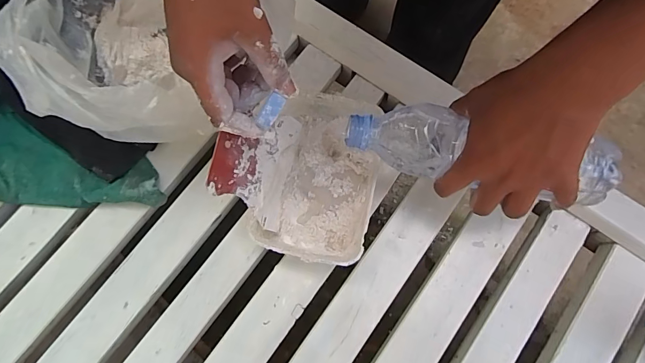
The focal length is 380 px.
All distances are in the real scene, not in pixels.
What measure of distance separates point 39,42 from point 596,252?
23.17 inches

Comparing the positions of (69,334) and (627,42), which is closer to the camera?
(627,42)

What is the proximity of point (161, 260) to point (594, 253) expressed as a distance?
468 millimetres

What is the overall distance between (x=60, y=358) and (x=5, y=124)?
0.886 feet

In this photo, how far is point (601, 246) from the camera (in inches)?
16.21

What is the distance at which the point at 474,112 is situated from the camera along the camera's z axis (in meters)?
0.298

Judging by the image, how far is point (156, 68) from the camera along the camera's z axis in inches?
17.20

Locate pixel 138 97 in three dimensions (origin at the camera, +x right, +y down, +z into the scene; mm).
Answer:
(-158, -73, 320)

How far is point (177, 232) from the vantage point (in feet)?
1.319

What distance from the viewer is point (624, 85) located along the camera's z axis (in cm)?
23.3

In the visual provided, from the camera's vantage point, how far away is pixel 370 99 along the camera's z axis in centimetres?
44.0

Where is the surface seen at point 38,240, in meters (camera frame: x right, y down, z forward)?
(-0.306, 0.063, 0.403)

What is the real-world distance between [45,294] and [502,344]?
1.529 feet

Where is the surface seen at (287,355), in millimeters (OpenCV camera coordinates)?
(-35, 172, 373)

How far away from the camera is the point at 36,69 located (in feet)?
1.005

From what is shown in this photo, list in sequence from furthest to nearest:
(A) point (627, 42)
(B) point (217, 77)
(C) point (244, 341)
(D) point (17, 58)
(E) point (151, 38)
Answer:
(E) point (151, 38) > (C) point (244, 341) > (D) point (17, 58) > (B) point (217, 77) > (A) point (627, 42)

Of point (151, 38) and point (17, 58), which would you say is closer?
point (17, 58)

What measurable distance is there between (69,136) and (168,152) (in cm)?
10.9

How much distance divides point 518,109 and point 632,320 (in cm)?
28.8

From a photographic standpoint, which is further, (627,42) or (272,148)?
(272,148)

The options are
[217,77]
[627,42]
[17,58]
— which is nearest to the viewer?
[627,42]

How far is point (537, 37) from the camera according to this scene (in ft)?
2.960

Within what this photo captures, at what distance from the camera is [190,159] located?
422 mm
